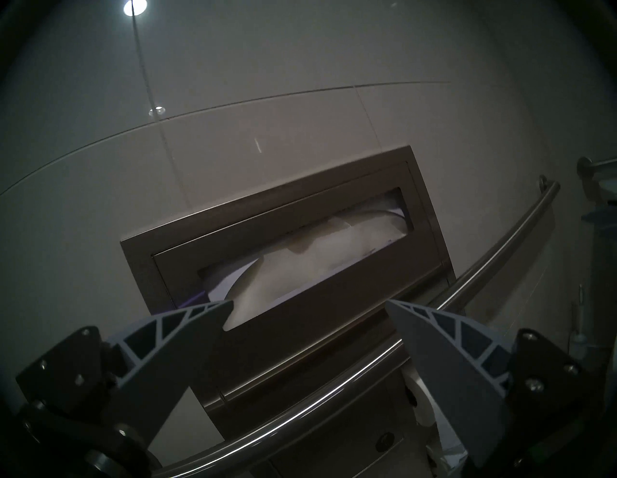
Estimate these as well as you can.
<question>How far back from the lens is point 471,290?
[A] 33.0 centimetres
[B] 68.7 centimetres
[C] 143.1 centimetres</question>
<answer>[A]</answer>
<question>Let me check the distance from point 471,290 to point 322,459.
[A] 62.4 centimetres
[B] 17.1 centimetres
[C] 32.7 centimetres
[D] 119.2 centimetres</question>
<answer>[C]</answer>
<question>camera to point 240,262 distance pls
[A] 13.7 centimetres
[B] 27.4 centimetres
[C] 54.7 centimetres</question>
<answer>[B]</answer>
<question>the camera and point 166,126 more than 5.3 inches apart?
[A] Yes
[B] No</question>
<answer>[A]</answer>
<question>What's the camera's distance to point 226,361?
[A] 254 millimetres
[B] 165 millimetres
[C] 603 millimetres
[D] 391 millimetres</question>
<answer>[A]</answer>
